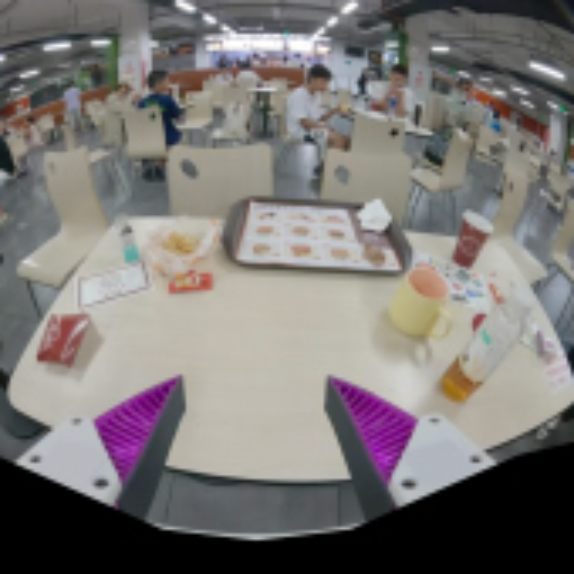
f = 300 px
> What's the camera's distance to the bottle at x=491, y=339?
30.9 centimeters
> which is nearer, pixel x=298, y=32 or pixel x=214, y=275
Pixel x=214, y=275
